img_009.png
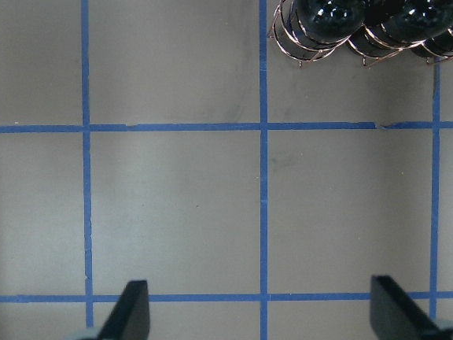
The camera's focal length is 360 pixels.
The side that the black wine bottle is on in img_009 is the right.
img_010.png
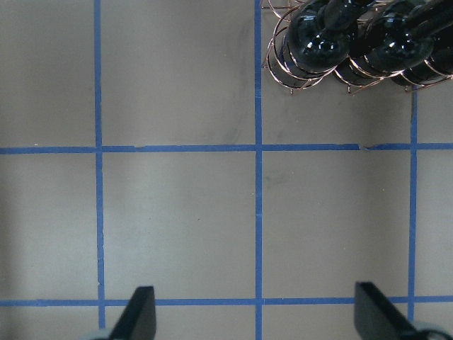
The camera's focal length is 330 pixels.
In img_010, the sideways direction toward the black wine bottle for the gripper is right.
